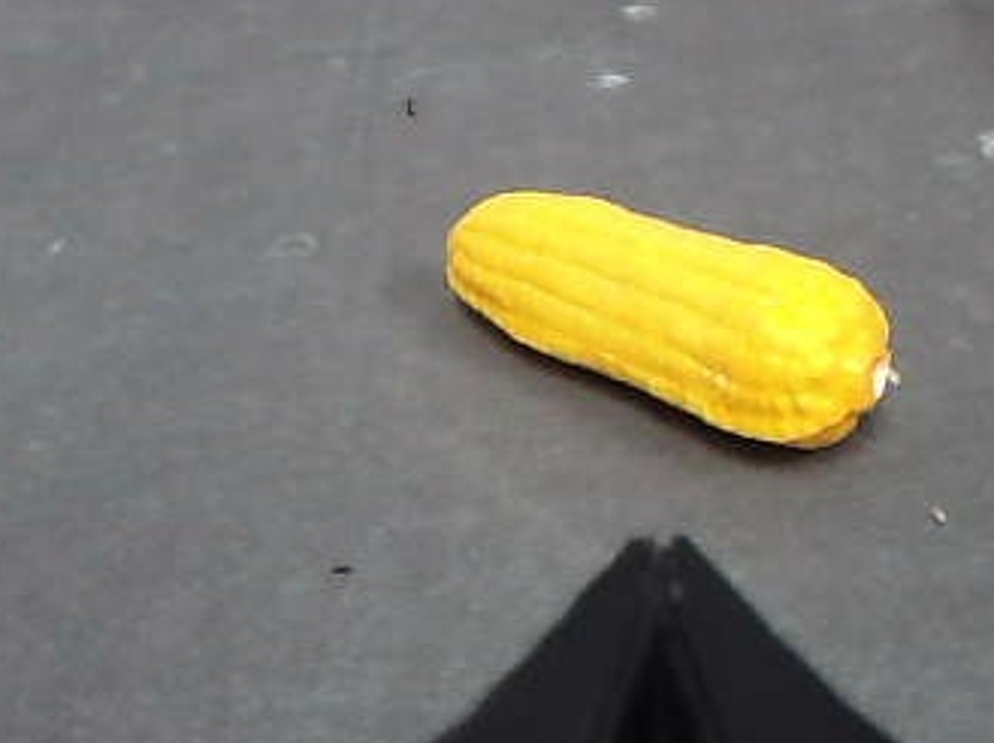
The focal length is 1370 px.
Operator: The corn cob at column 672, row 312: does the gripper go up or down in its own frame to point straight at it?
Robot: Down
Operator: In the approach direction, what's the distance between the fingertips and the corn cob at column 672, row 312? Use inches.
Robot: Roughly 7.7 inches
